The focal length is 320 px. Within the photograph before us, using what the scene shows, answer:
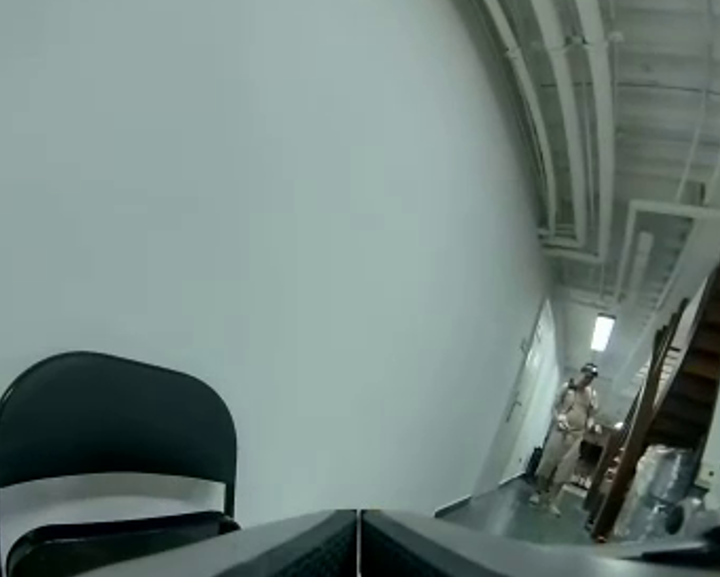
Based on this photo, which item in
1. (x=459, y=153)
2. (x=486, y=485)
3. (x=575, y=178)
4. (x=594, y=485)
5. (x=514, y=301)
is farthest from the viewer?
(x=594, y=485)

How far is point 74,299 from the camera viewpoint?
1.366ft

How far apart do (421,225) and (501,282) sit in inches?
38.87

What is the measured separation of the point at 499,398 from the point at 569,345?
2606 millimetres

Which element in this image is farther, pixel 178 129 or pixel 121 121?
pixel 178 129

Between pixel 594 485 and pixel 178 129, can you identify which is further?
pixel 594 485

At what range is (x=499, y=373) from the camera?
2.152 metres

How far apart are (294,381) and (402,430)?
2.169 ft

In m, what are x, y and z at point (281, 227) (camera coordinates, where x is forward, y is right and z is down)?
(0.709, -0.172, -0.139)

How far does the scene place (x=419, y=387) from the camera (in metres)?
1.267

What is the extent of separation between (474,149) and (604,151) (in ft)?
2.687

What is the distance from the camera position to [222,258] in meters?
0.613

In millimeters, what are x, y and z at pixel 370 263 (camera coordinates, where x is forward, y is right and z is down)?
(948, 31, -75)

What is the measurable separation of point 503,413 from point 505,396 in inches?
7.05

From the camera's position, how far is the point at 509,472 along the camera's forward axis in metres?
3.445

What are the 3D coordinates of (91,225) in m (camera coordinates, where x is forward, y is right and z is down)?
(0.432, -0.427, -0.121)

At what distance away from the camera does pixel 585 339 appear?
375.7 cm

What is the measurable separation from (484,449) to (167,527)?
2.496 metres

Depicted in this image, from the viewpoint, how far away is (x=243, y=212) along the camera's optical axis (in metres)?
0.638

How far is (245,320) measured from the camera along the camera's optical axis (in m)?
0.661

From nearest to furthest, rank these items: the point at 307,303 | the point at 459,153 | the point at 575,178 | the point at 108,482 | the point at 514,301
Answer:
1. the point at 108,482
2. the point at 307,303
3. the point at 459,153
4. the point at 575,178
5. the point at 514,301

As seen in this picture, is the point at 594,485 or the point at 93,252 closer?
the point at 93,252

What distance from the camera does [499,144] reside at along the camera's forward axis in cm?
159.5
